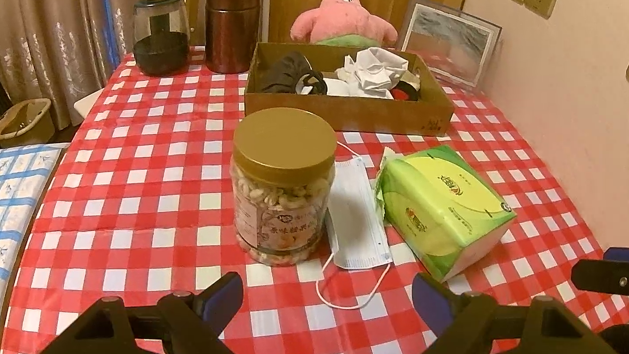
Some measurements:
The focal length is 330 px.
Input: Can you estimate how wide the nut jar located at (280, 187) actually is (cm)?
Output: Best guess: 9.0 centimetres.
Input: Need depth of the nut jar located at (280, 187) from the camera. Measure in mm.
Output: 270 millimetres.
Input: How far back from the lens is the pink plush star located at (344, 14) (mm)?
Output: About 589 millimetres from the camera.
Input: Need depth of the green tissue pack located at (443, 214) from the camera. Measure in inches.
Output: Roughly 12.1 inches.
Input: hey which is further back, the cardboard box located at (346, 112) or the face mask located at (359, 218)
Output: My answer is the cardboard box.
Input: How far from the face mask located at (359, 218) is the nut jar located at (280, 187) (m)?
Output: That's roughly 0.148 metres.
